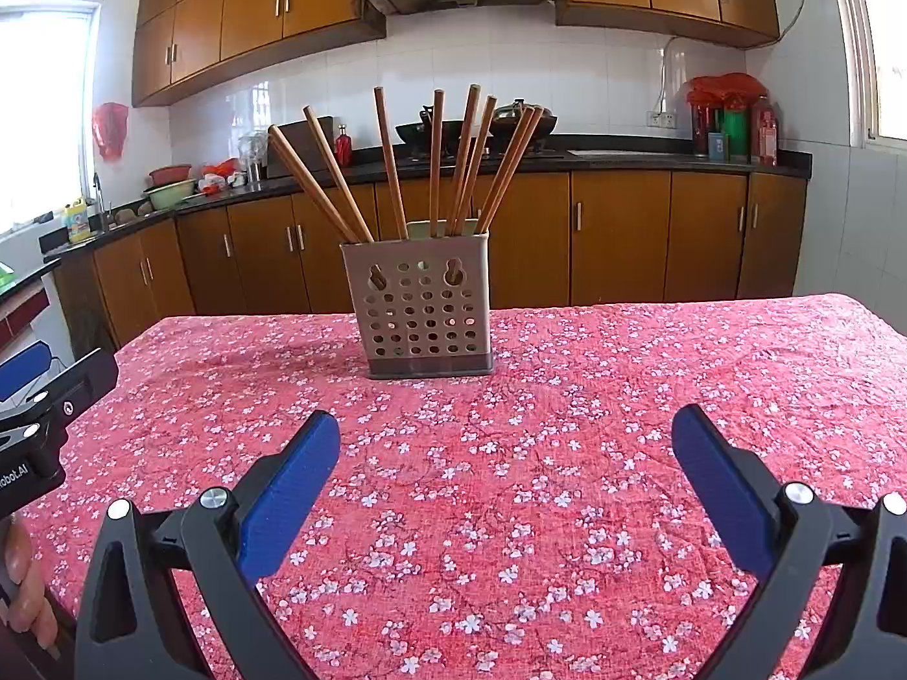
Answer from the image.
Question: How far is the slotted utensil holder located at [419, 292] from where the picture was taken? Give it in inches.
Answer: Around 14.4 inches.

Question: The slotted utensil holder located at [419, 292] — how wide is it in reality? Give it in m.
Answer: Around 0.131 meters.

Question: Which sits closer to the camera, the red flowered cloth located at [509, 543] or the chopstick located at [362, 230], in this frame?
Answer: The red flowered cloth.

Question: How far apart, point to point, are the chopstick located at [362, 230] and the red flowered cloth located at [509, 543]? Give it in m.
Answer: Around 0.281 meters.

